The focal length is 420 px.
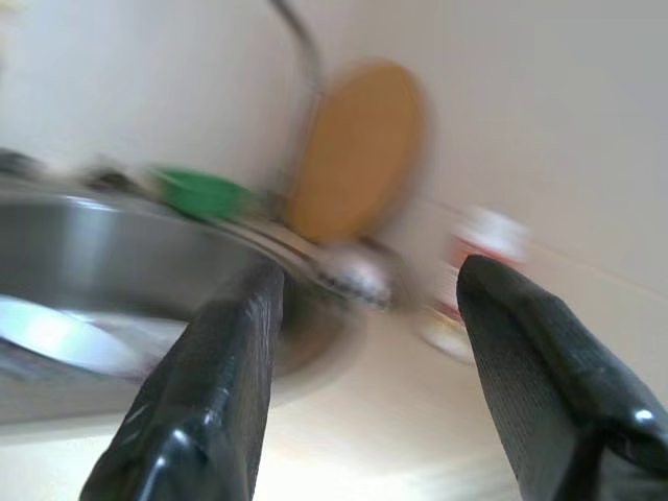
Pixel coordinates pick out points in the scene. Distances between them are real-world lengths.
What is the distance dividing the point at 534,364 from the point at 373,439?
19.2cm

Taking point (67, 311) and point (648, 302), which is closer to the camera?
point (648, 302)

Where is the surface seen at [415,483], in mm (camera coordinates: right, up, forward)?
(43, -124, 219)

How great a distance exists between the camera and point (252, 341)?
0.067 m

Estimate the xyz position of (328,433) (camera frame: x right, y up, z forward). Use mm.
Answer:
(-3, -102, 228)

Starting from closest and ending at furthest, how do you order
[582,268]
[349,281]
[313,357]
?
[313,357]
[582,268]
[349,281]

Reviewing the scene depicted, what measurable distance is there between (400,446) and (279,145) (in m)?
0.612

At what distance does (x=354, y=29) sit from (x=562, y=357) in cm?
78.5

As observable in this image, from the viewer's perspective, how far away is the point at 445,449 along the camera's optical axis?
24.6cm

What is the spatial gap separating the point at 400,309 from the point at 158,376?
0.423 m

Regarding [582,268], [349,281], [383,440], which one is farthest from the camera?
[349,281]

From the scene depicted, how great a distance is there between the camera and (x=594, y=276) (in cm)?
37.0

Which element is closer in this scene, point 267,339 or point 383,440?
point 267,339

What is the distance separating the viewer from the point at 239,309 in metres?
0.071

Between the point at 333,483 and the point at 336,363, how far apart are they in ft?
0.381

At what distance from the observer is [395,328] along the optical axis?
41.4cm

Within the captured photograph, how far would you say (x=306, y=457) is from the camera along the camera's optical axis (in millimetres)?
205

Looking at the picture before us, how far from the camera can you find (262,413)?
0.075 metres

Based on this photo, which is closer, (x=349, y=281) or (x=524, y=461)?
(x=524, y=461)

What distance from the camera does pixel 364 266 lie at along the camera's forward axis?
1.568 ft

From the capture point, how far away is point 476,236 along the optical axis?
388 mm

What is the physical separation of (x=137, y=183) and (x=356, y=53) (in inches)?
16.93

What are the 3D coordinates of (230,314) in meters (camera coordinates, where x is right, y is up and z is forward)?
(-0.017, -0.012, 0.070)
